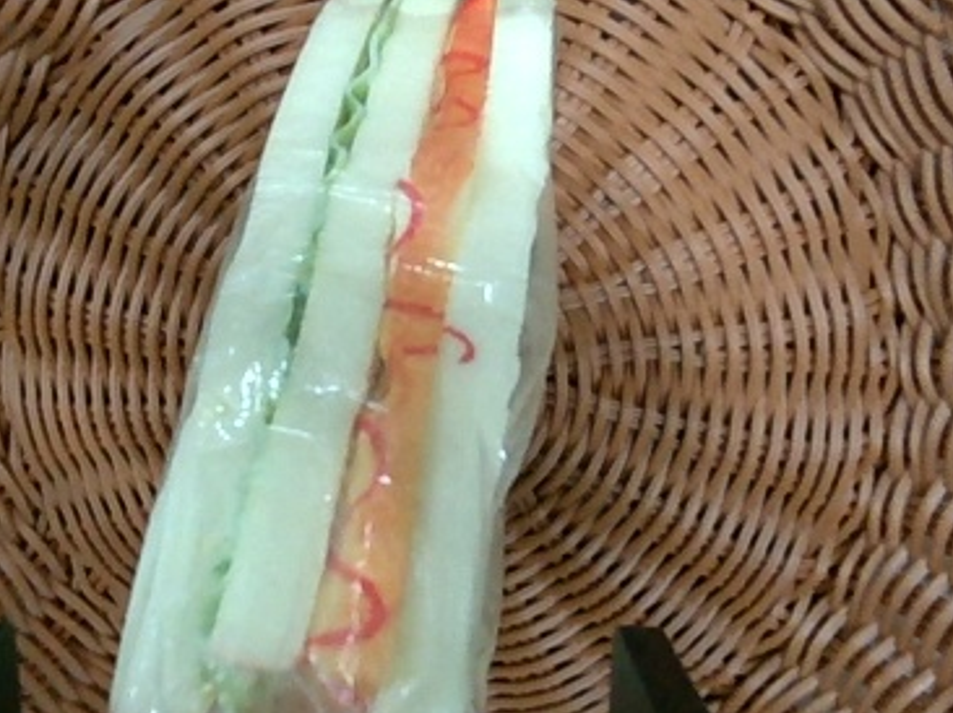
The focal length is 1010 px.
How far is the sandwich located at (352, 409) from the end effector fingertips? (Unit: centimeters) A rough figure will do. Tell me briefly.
Measured from the fingertips, the sandwich located at (352, 409) is 4 cm away.

